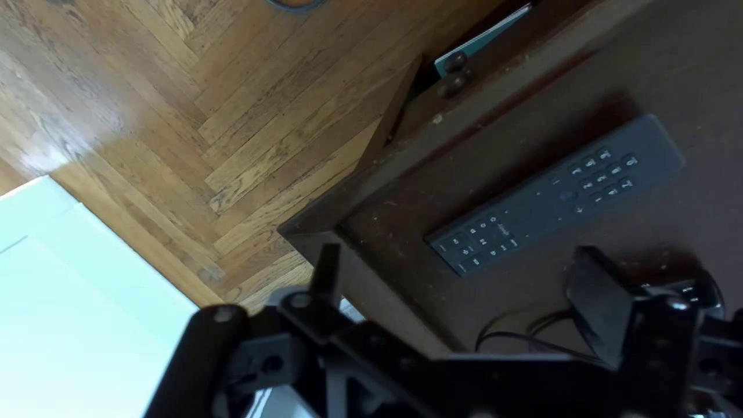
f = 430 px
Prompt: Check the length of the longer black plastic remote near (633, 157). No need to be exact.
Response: 170mm

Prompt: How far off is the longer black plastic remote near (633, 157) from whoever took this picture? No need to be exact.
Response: 270mm

